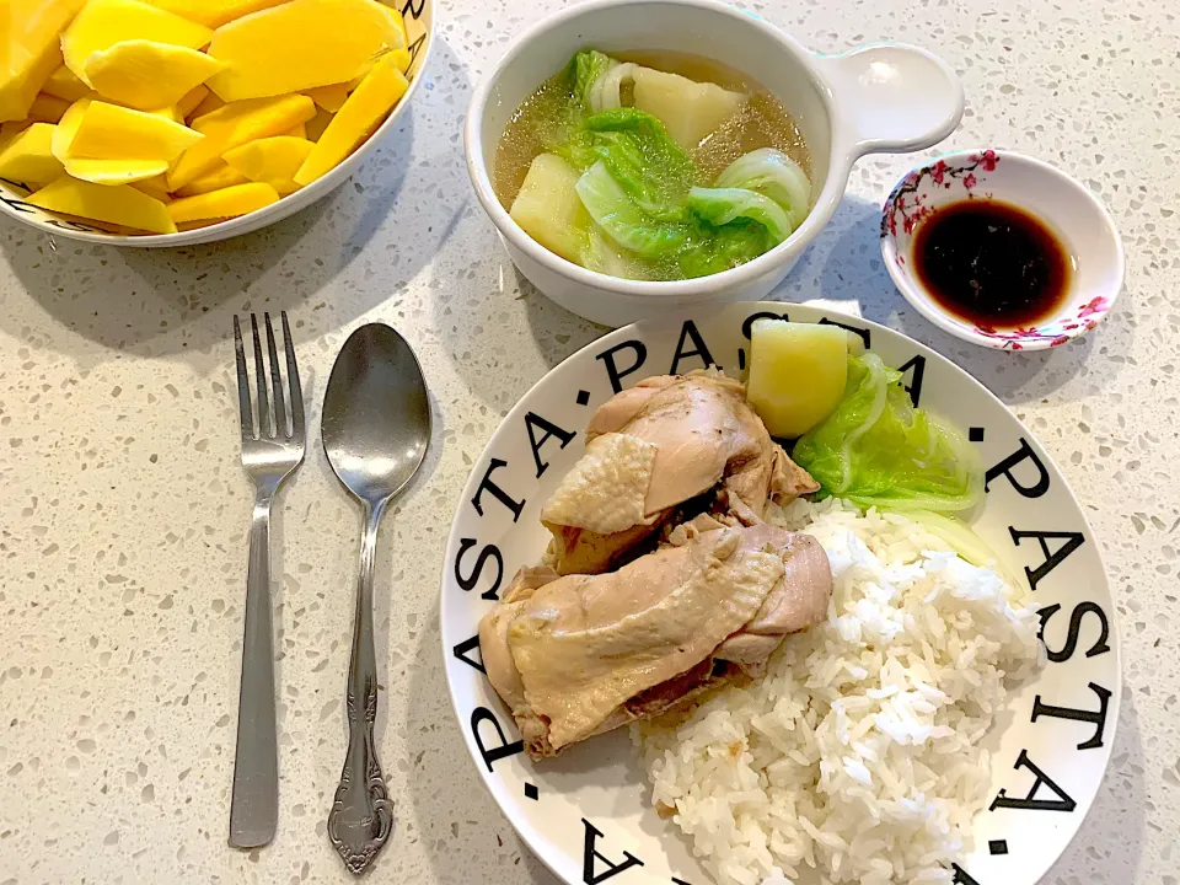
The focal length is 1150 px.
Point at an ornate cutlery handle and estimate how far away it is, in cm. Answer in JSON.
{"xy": [361, 708], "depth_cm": 38.4}
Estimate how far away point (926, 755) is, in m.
0.360
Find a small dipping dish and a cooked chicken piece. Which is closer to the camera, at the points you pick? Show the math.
Small dipping dish: pixel (1002, 250), depth ≈ 46.1 cm
Cooked chicken piece: pixel (647, 628), depth ≈ 35.0 cm
Comparison: 35.0 < 46.1
Closer: cooked chicken piece
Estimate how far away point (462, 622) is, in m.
0.370
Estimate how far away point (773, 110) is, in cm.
44.0
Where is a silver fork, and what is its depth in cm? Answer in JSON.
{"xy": [256, 691], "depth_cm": 38.9}
